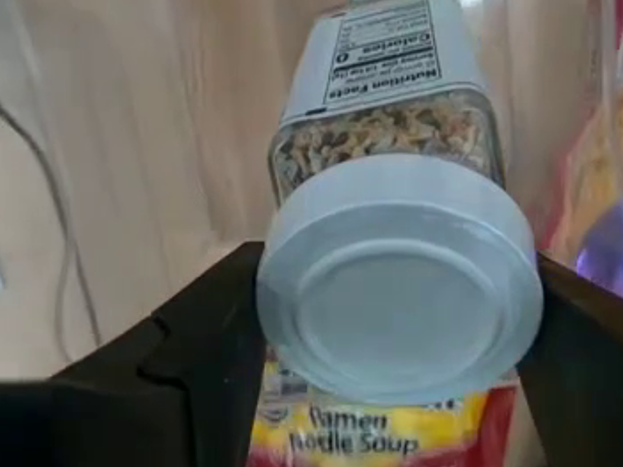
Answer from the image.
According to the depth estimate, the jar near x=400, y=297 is 8.4cm from the camera.
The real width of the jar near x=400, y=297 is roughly 3.9cm.
